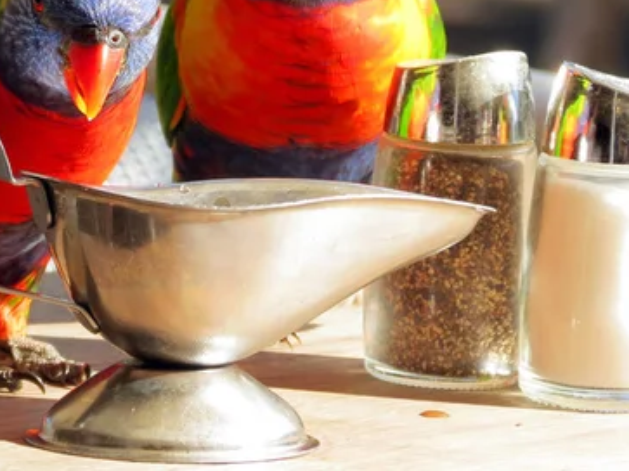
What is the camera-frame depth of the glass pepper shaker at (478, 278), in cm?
211.2
